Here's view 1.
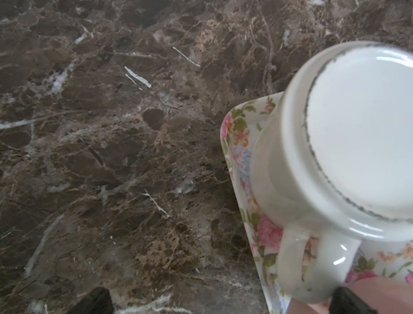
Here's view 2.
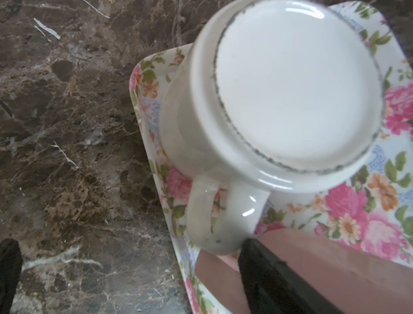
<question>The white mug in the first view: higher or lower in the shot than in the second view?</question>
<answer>lower</answer>
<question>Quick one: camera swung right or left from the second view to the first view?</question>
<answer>left</answer>
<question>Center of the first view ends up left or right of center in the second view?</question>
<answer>left</answer>
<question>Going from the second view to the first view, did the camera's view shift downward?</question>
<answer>no</answer>
